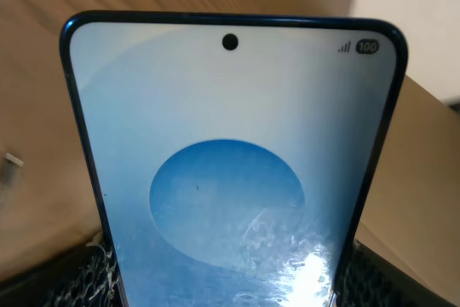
1. Shift needed to aim at the phone seen at (234, 105), excluding any forward motion?
Right: 0.002 m, then up: 0.054 m.
